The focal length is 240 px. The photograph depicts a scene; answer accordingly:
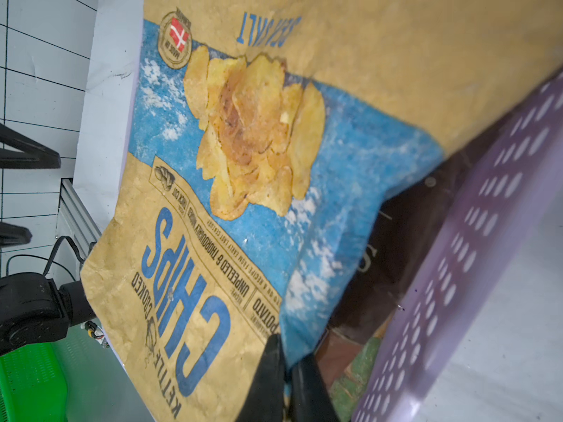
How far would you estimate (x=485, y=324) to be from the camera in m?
0.139

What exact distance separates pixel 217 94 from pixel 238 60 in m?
0.020

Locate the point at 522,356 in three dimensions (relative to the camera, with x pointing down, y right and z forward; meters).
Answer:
(0.077, 0.137, 0.130)

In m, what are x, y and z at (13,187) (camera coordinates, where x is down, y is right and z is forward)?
(-0.044, -0.546, 0.494)

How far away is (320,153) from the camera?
79 mm

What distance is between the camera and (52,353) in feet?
2.010

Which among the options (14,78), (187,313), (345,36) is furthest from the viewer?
(14,78)

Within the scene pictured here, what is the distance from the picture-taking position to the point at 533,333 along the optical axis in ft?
0.418

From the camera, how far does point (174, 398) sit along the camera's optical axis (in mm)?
126

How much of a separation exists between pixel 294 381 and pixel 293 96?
0.088 meters

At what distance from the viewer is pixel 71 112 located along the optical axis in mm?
498

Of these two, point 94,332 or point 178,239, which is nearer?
point 178,239

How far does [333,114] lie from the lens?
0.073 metres

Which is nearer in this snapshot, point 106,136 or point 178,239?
point 178,239

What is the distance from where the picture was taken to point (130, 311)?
0.595 feet

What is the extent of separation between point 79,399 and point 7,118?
1.839 ft

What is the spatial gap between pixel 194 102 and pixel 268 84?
6.4 cm

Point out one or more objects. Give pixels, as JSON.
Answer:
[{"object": "brown bag", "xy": [397, 237]}]
